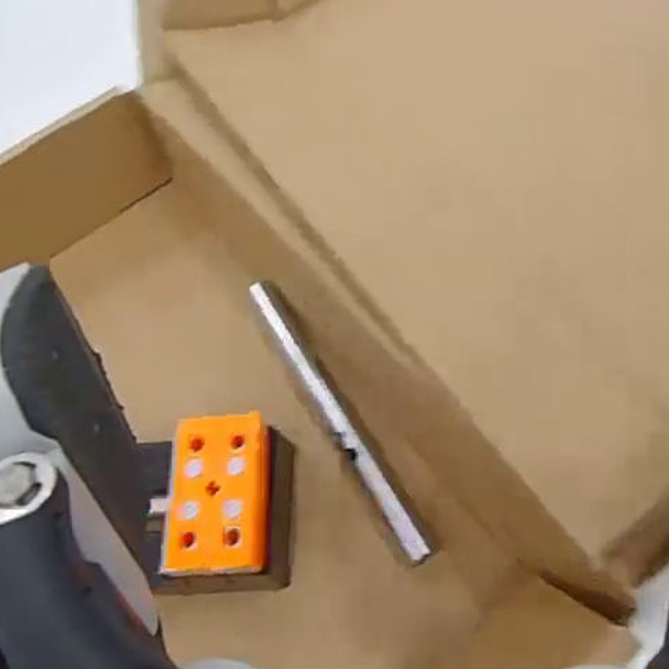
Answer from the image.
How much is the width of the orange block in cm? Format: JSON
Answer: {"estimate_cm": 3.5}
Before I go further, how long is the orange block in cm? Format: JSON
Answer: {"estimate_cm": 5.6}
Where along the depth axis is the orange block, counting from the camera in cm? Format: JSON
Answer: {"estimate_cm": 23.3}
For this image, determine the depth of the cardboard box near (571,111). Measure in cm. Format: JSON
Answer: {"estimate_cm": 30.5}
